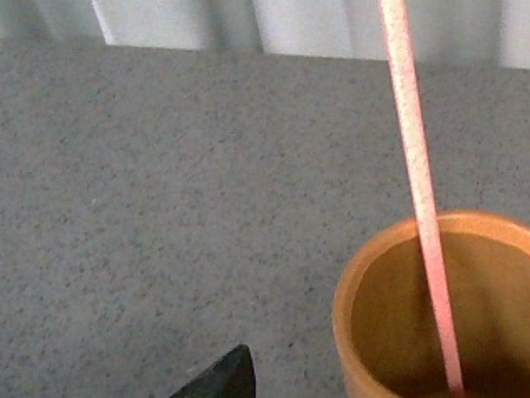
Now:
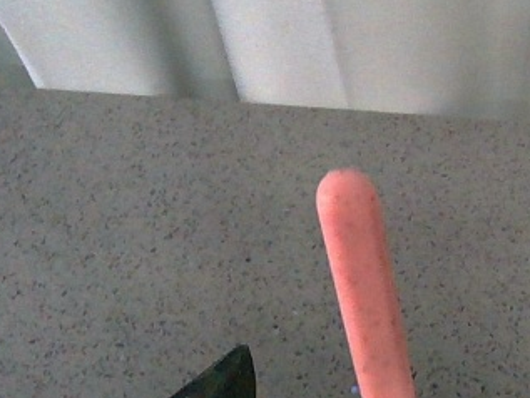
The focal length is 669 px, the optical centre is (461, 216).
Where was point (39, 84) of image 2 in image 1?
[109, 40]
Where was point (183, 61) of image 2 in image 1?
[220, 24]
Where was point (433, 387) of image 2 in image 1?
hidden
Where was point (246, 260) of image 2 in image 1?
[280, 156]
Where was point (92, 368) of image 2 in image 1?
[173, 223]
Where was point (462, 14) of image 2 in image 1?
out of view
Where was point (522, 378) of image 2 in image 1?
hidden
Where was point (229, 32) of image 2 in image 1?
out of view
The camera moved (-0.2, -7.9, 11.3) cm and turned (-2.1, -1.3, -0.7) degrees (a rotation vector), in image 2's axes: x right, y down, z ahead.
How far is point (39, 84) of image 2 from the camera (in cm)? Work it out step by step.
Same point in image 1: (109, 40)
Lens distortion: too large to triangulate
Estimated depth ≈ 41.8 cm
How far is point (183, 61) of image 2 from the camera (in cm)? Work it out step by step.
Same point in image 1: (220, 24)
Lens distortion: small
Corrected for the turn = (220, 24) rotated by (2.1, 1.3, 0.7) degrees = (237, -4)
Disparity in y = -4 - 61 = -65 px
Pixels from centre = -4 - 216 = -220 px
Depth = (focal length · move down - pixels from centre · move ahead) / disparity = (669 · (-7.9) - (-220) · 11.3) / (-65) = (-5285.1 - (-2486)) / (-65) = -2799.1 / (-65) = 43.1 cm
